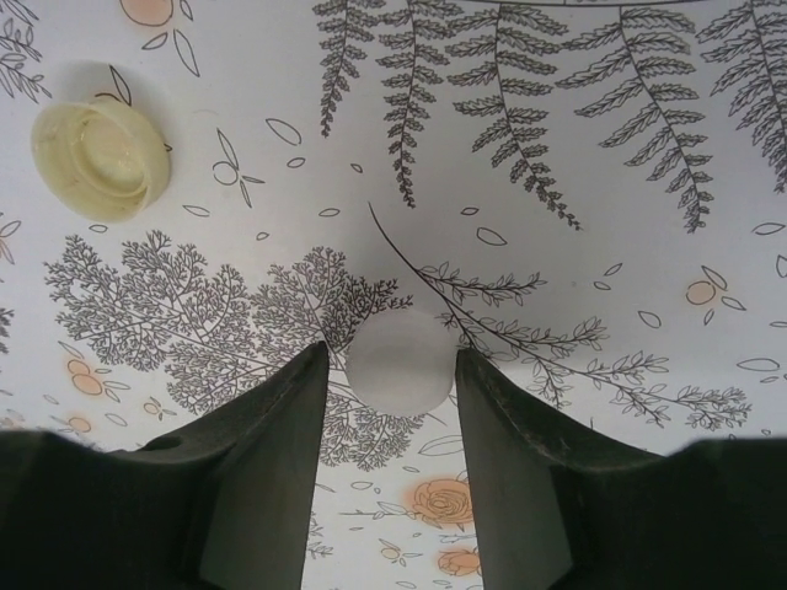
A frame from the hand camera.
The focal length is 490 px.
Operator: Which way should the pale yellowish round plastic cap seen at [100, 154] slide to get closer to the centre of the photo, right or left?
Options: left | right
Robot: right
Operator: Is the pale yellowish round plastic cap seen at [100, 154] more or less of a hazard to an arm working on the right side of the view than to one on the left?
Options: more | less
Robot: less
